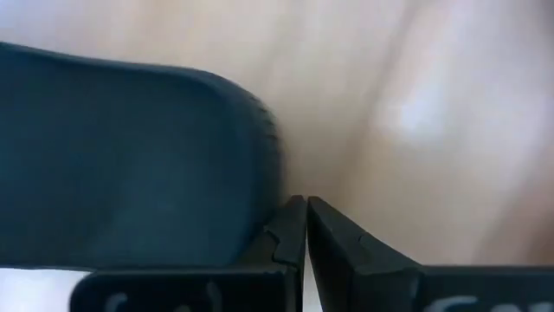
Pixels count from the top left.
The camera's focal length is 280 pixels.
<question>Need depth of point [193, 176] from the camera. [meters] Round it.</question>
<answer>0.10 m</answer>
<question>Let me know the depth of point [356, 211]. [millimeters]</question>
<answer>109 mm</answer>
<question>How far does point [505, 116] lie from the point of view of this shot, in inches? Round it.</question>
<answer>4 in</answer>
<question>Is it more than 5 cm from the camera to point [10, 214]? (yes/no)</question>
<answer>yes</answer>
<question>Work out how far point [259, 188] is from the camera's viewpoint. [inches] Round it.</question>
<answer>4 in</answer>
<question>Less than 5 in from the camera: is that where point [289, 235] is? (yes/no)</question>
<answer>yes</answer>
